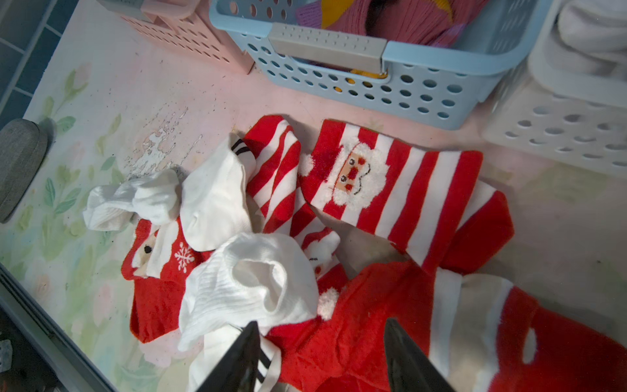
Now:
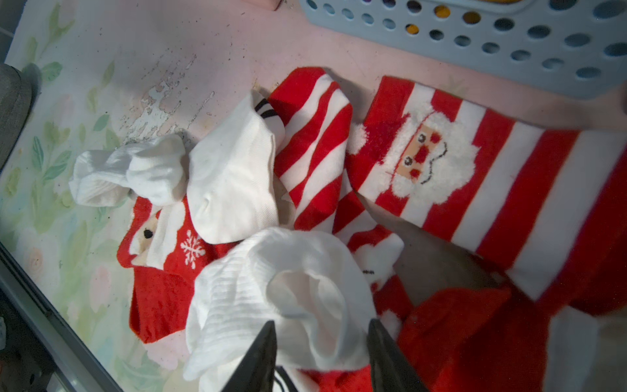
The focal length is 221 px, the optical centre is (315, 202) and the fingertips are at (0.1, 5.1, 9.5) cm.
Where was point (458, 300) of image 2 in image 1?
[372, 271]
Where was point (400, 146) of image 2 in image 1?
[338, 168]
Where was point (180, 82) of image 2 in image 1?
[175, 129]
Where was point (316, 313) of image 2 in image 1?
[270, 287]
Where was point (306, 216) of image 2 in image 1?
[270, 223]
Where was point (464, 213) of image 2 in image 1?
[381, 212]
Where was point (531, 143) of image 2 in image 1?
[419, 160]
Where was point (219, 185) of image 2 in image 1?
[205, 205]
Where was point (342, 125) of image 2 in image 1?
[293, 156]
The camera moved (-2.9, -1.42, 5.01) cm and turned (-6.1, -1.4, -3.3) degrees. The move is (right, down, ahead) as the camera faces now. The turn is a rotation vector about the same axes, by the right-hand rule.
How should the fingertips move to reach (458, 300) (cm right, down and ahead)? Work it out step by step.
Match in image 1: (372, 271)
Lens distortion: small
Corrected for the turn = (372, 271) rotated by (6.1, 1.4, 3.3) degrees = (373, 249)
Disparity in x = 373 − 458 = -85 px
Pixels from centre = 373 − 315 = 58 px
Depth = (focal length × move right − pixels from centre × move ahead) ÷ disparity = (221 × (-2.9) − 58 × 5.01) ÷ (-85) = (-640.9 − 290.58) ÷ (-85) = -931.48 ÷ (-85) = 11.0 cm
Right of the camera ≈ 7.1 cm
Down from the camera ≈ 4.5 cm
Offset = (right, down, depth) − fingertips = (7.1, 4.5, 11.0) − (0.1, 5.1, 9.5) = (7.0, -0.6, 1.5) cm
Between the fingers? no
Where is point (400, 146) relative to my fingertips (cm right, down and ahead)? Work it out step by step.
Match in image 1: (338, 168)
Lens distortion: small
Corrected for the turn = (338, 168) rotated by (6.1, 1.4, 3.3) degrees = (347, 145)
Disparity in x = 347 − 400 = -53 px
Pixels from centre = 347 − 315 = 32 px
Depth = (focal length × move right − pixels from centre × move ahead) ÷ disparity = (221 × (-2.9) − 32 × 5.01) ÷ (-53) = (-640.9 − 160.32) ÷ (-53) = -801.22 ÷ (-53) = 15.1 cm
Right of the camera ≈ 5.8 cm
Down from the camera ≈ -3.6 cm
Offset = (right, down, depth) − fingertips = (5.8, -3.6, 15.1) − (0.1, 5.1, 9.5) = (5.7, -8.7, 5.6) cm
Between the fingers? no
